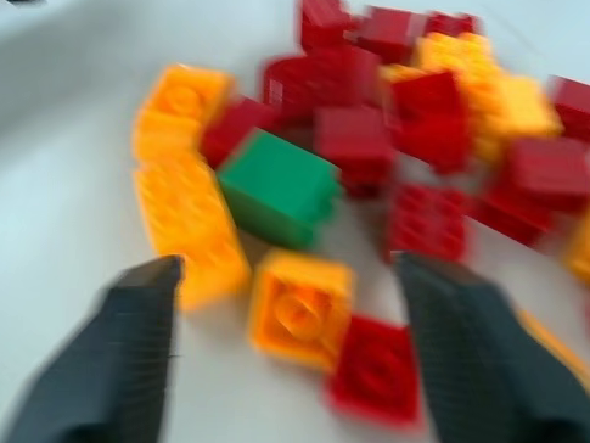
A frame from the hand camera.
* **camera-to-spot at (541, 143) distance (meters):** 0.197
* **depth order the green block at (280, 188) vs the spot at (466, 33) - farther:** spot at (466, 33)
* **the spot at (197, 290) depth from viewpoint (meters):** 0.163
